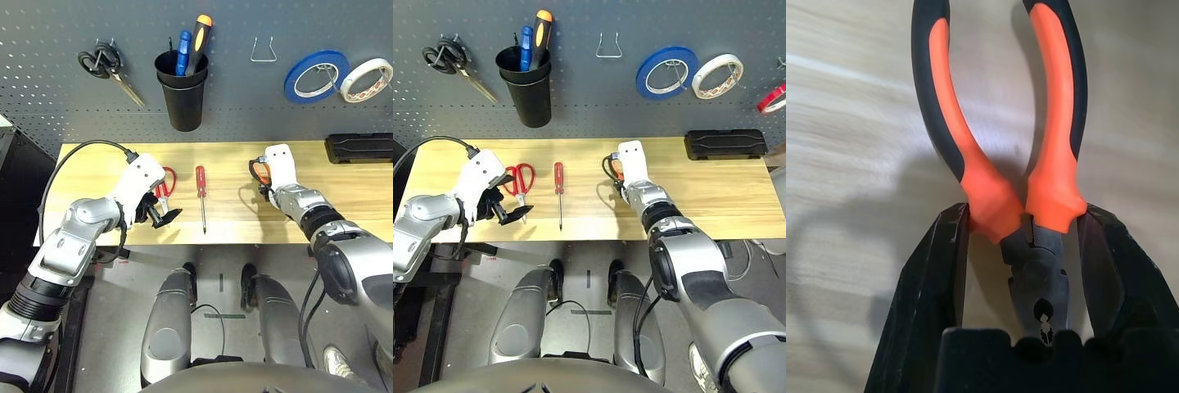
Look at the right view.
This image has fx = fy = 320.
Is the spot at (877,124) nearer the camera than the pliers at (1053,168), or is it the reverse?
pliers at (1053,168)

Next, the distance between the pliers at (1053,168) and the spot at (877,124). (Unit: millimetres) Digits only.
70

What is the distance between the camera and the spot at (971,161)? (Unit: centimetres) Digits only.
11.1

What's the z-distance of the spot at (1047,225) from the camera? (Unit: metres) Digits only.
0.111

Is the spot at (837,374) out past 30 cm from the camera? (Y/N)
N

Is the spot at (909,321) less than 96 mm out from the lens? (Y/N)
Y

